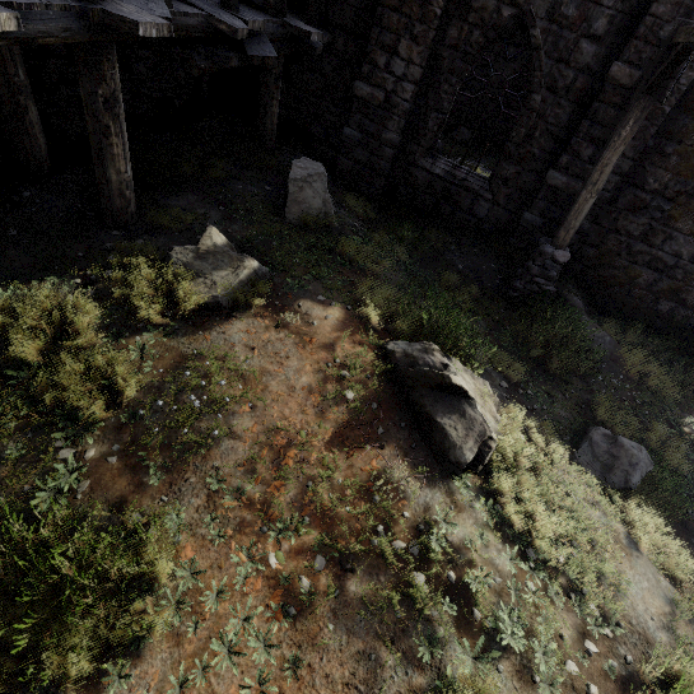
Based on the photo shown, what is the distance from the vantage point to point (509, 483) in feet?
14.4

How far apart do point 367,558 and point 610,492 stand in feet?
12.2

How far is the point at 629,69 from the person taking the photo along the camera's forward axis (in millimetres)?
7444

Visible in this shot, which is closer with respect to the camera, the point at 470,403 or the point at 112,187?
the point at 470,403

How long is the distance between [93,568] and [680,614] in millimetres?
5631

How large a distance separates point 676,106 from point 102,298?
34.3ft

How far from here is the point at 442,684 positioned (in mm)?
2945

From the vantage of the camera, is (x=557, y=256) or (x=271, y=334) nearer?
(x=271, y=334)

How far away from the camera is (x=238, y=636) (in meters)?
3.07

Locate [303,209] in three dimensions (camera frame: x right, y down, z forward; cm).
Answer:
(-77, -242, 718)

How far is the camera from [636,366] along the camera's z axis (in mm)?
7922

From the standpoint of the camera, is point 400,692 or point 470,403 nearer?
point 400,692

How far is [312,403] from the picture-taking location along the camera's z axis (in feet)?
14.9

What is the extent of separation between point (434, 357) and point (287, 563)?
9.01ft

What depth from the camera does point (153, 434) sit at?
386cm

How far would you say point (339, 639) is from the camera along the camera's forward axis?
3.17m

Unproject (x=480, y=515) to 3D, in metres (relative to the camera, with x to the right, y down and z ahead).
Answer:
(1.35, 1.70, 4.13)

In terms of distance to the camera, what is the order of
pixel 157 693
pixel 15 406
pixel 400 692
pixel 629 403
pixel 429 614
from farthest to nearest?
pixel 629 403, pixel 15 406, pixel 429 614, pixel 400 692, pixel 157 693

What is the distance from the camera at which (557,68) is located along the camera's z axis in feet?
26.4

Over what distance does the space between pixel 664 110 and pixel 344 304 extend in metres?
7.26

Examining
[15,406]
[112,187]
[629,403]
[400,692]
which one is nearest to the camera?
[400,692]

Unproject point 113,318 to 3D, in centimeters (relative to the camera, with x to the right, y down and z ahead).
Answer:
(-277, -33, 483)

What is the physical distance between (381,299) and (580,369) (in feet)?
13.6
